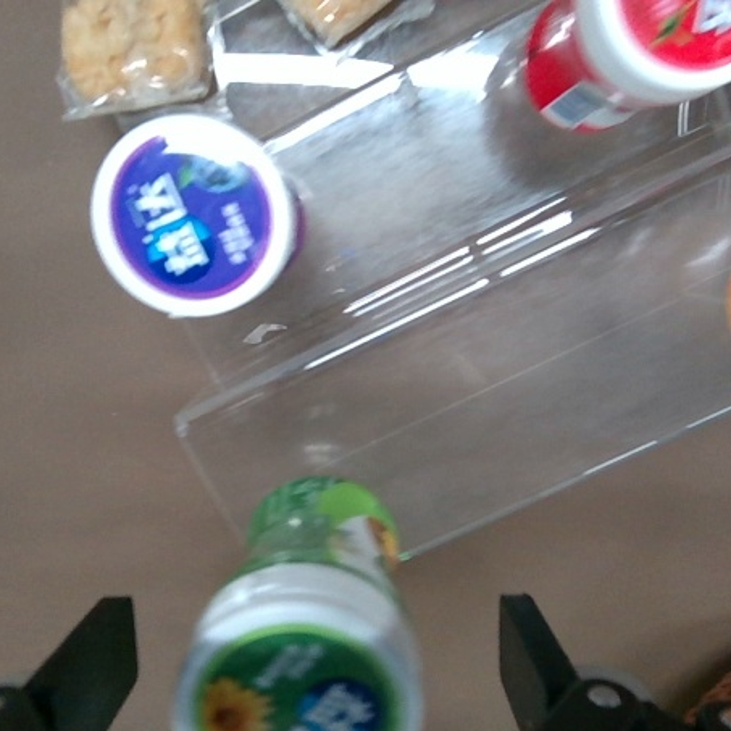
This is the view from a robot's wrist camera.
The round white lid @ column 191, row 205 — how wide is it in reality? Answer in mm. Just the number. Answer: 54
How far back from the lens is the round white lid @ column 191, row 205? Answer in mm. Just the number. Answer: 169
